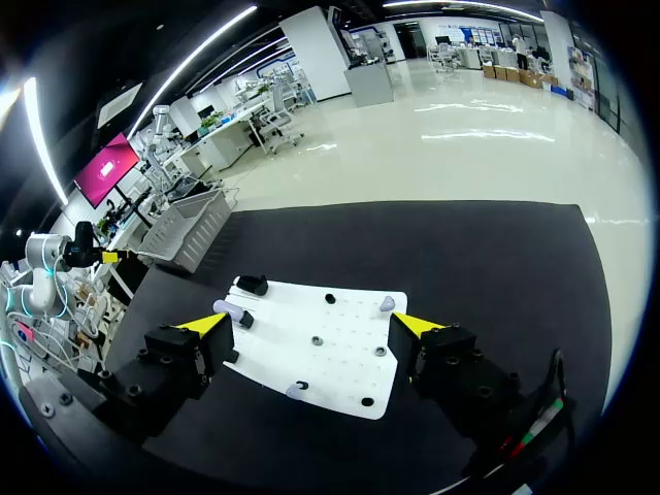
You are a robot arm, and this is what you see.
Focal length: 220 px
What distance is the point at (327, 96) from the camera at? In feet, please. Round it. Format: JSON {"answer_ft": 14}
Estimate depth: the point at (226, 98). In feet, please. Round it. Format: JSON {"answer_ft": 16}
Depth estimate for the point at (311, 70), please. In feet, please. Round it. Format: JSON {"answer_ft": 13}
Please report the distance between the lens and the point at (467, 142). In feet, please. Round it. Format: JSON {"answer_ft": 5}
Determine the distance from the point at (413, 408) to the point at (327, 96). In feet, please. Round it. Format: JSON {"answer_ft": 18}
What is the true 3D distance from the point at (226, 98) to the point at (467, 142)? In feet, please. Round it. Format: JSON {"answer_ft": 20}
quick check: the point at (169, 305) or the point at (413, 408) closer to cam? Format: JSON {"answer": "point at (413, 408)"}
